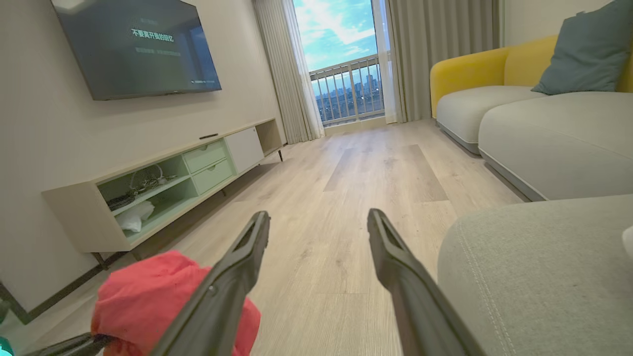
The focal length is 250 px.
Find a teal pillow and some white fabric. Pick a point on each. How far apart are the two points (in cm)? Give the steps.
Teal pillow: pixel (576, 65), depth ~ 119.2 cm
White fabric: pixel (275, 36), depth ~ 350.1 cm
Offset in the image plane ~ 240.4 cm
Depth offset = 350.1 - 119.2 = 230.9 cm
Distance = sqrt(offset in the image plane**2 + depth offset**2) = sqrt(240.4**2 + 230.9**2) = 333.3 cm
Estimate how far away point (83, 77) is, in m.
1.27
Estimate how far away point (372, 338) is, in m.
0.64
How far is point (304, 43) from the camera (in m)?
3.69
